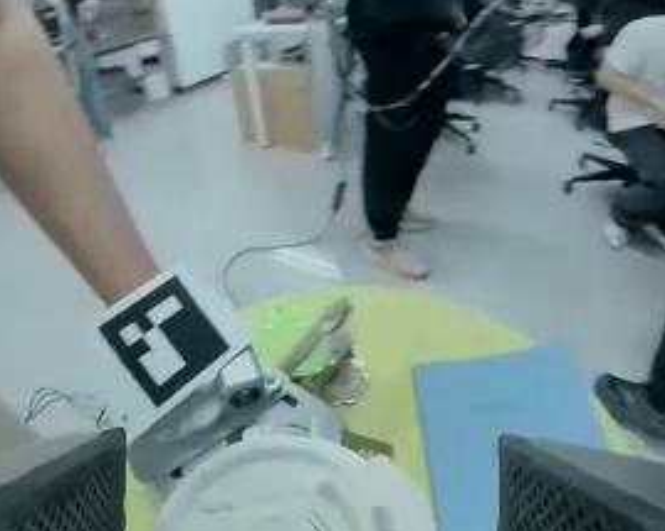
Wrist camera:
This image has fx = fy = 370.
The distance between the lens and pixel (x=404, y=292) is 0.432 m.
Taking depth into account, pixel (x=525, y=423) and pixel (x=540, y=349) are 0.078 m apart.
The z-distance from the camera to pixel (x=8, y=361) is 1.167 m.
